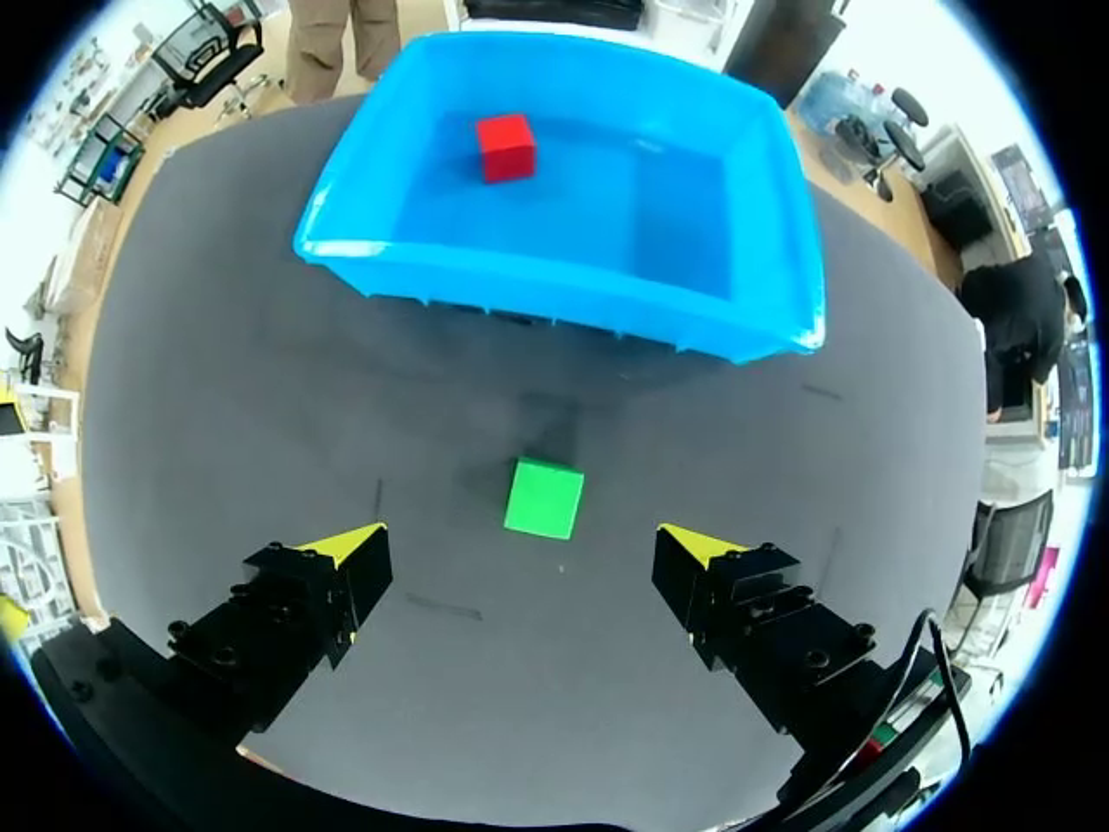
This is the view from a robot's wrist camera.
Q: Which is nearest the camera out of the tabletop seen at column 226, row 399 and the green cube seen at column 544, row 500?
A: The green cube.
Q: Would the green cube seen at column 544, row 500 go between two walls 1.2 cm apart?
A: No.
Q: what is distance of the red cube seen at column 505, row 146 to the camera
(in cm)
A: About 16.2 cm.
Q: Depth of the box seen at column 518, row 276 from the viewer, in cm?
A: About 11.9 cm.
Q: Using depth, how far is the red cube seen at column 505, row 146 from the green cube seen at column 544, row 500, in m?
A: About 0.181 m.
